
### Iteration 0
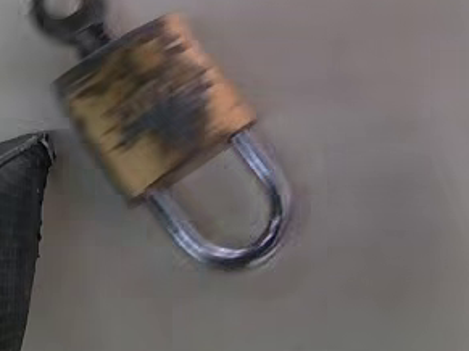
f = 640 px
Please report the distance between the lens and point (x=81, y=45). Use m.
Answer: 0.109 metres

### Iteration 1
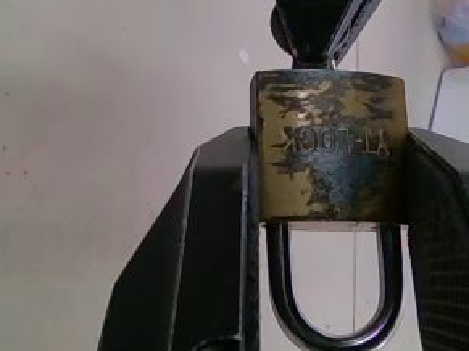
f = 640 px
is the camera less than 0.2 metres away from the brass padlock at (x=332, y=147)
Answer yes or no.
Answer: Yes

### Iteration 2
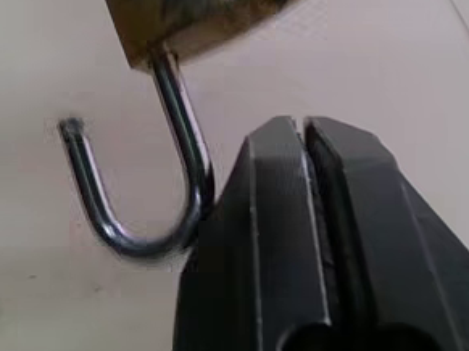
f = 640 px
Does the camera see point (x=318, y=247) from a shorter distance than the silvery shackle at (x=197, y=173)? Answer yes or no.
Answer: Yes
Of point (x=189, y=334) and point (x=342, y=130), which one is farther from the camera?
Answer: Point (x=342, y=130)
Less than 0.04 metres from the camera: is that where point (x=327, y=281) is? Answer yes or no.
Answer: No
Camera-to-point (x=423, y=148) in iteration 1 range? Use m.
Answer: 0.092 metres
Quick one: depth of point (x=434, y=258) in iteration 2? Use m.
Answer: 0.067 metres

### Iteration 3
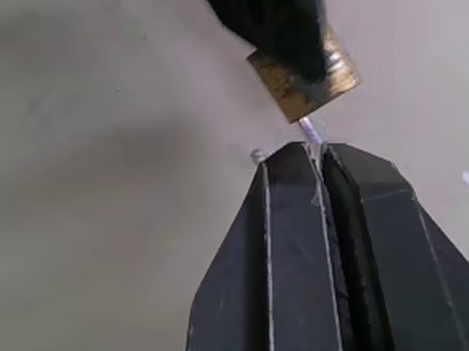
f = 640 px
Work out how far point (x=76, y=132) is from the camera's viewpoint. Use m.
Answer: 0.179 metres
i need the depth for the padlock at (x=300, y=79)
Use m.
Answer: 0.161 metres
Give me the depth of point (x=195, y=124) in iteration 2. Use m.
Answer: 0.103 metres
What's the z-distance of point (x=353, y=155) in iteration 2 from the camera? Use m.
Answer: 0.081 metres
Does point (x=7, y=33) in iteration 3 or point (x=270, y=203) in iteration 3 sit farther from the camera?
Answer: Point (x=7, y=33) in iteration 3
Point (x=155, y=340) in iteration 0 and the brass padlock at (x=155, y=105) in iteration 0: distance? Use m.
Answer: 0.037 metres
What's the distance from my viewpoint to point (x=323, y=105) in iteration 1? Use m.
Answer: 0.097 metres
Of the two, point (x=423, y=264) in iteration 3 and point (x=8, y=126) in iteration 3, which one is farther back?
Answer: Point (x=8, y=126) in iteration 3
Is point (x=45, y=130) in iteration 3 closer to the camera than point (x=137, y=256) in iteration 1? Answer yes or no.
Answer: No
